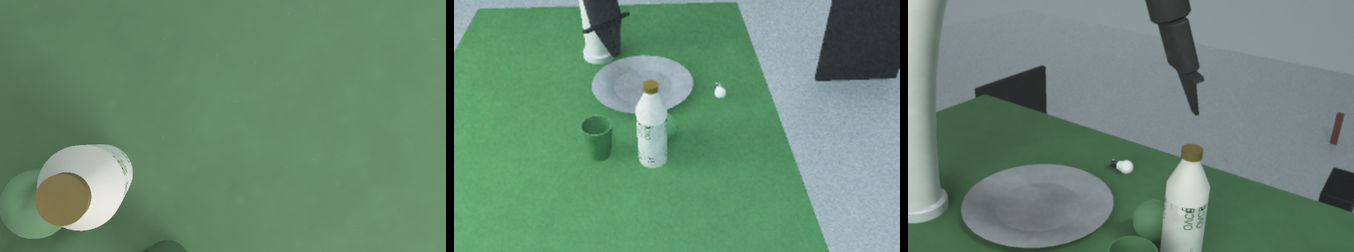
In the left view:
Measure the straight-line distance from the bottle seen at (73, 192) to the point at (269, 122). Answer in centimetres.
Between the bottle seen at (73, 192) and the point at (269, 122), the distance is 26.4 centimetres.
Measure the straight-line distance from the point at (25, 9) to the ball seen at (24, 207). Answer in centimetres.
Between the point at (25, 9) and the ball seen at (24, 207), the distance is 21.0 centimetres.
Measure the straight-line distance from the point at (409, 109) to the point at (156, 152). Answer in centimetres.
Between the point at (409, 109) and the point at (156, 152), the distance is 28.7 centimetres.
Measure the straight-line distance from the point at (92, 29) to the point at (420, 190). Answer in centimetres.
Between the point at (92, 29) and the point at (420, 190), the distance is 40.4 centimetres.
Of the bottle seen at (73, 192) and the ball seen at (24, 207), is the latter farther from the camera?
yes
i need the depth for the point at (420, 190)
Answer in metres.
The point at (420, 190) is at a depth of 0.463 metres.
